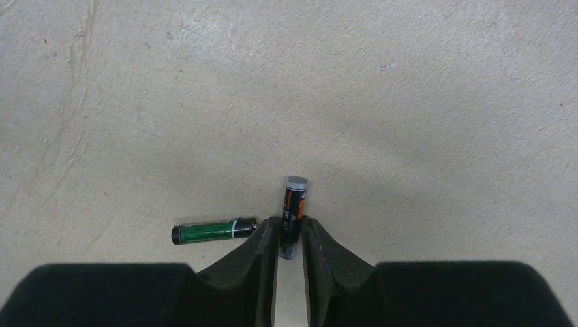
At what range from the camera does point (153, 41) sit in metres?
0.132

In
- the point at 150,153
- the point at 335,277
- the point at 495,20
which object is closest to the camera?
the point at 335,277

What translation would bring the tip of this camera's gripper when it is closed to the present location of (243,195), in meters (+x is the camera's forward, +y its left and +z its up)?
(0.003, 0.024, 0.012)

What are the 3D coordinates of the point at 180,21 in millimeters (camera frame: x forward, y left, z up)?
(129, 50, 64)

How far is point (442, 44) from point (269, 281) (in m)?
0.120

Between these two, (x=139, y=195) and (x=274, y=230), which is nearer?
(x=274, y=230)

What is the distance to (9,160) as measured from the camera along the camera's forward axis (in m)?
0.152

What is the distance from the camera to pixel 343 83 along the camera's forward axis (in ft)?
0.436

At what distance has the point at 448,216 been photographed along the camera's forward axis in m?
0.149

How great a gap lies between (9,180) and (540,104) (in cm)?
26.5

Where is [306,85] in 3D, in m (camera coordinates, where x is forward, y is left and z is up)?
(0.134, -0.005, 0.037)

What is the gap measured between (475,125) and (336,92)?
6.6cm

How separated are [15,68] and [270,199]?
0.136m

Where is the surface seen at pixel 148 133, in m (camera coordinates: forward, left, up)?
(0.144, 0.071, 0.017)

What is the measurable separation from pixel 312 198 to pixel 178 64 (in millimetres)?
89

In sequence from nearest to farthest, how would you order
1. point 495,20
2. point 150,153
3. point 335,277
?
point 335,277
point 495,20
point 150,153

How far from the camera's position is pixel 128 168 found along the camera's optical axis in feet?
0.491

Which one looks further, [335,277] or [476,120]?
[476,120]

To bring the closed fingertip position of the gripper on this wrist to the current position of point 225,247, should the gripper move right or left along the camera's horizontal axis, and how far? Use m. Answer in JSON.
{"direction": "left", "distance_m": 0.035}

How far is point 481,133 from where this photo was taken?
13.6 cm

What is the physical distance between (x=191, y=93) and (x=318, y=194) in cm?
7.8

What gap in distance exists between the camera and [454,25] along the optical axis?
0.407 ft

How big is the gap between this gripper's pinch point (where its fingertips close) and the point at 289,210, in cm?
0.7

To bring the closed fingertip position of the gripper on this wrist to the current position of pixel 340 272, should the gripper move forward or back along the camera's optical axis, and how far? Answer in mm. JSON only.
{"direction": "back", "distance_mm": 73}

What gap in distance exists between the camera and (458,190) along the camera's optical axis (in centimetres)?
14.5

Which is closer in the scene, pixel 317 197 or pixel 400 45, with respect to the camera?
pixel 400 45

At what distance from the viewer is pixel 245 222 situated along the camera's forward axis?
0.148m
